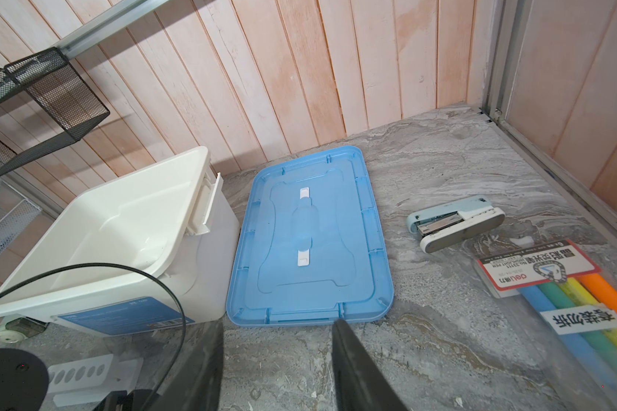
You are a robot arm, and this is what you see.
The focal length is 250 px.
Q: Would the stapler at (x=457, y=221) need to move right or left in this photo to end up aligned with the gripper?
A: Left
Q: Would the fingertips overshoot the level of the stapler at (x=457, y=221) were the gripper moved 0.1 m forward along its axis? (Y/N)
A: N
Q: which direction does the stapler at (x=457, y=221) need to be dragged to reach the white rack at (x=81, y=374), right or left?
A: Left
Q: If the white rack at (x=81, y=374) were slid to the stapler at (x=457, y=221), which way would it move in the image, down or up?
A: Up
